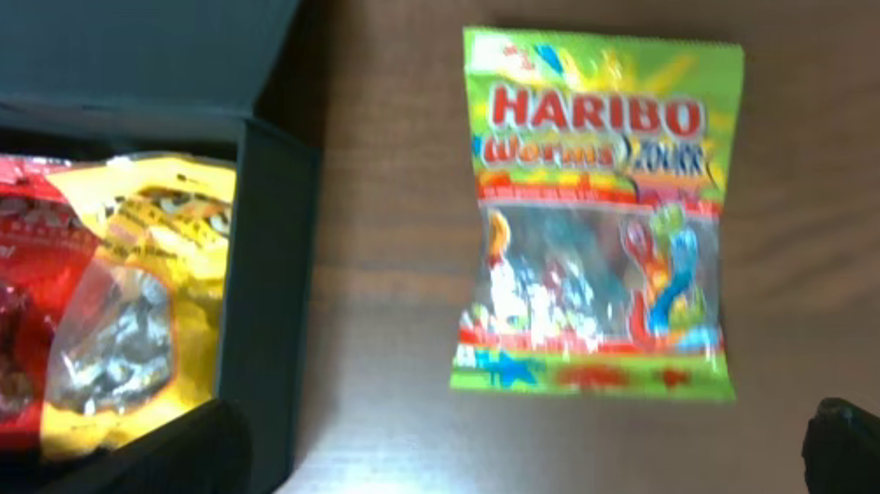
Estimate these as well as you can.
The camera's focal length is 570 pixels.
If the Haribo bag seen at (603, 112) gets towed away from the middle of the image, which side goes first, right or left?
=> right
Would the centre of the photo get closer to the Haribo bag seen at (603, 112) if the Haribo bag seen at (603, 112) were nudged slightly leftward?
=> yes
